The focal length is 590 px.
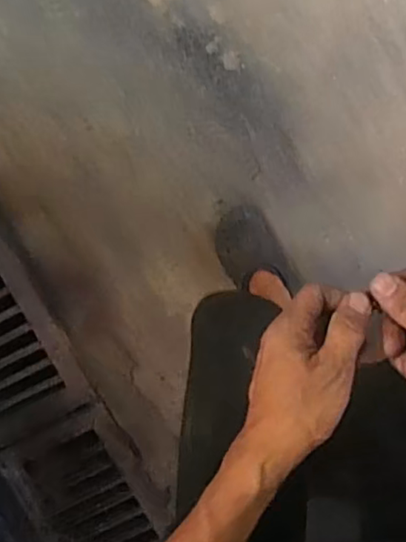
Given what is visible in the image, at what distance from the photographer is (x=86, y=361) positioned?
4.479ft

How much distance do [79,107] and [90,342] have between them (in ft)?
1.718

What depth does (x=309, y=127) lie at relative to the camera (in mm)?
1207

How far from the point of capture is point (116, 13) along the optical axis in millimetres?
1165

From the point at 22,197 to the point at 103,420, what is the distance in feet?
1.794

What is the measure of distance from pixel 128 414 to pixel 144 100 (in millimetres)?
708

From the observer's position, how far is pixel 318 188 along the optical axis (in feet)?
4.068

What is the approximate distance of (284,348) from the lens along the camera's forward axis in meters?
0.419

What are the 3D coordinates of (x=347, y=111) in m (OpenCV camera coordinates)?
(0.302, -0.333, 1.203)

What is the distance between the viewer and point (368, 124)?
120.8 centimetres

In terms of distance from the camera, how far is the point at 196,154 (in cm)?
121.4

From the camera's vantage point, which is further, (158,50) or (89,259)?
(89,259)

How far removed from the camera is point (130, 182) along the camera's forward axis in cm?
125.2

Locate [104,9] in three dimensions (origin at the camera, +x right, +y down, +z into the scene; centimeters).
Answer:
(-20.3, -53.6, 116.6)

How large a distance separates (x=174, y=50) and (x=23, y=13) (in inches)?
12.75

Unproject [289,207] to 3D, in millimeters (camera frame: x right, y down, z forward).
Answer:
(183, -137, 1241)

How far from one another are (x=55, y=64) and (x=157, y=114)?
0.232m

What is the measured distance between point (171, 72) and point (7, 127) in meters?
0.370

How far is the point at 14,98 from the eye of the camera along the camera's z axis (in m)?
1.210
